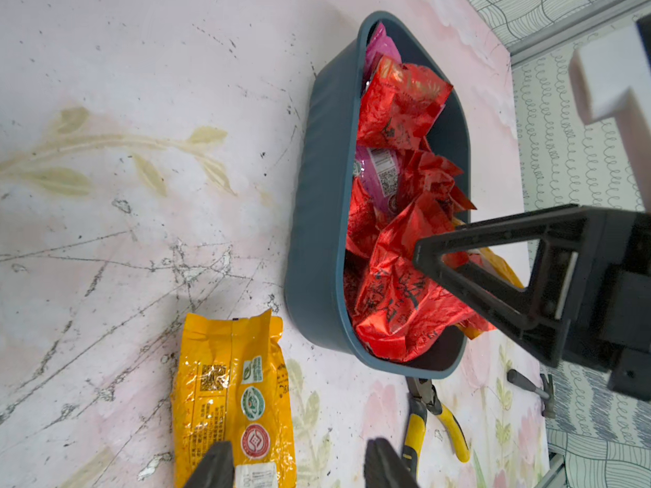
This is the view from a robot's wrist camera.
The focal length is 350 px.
The hand is nearer to either the storage box at column 320, row 200 or the yellow tea bag at column 234, row 390, and that one is the yellow tea bag.
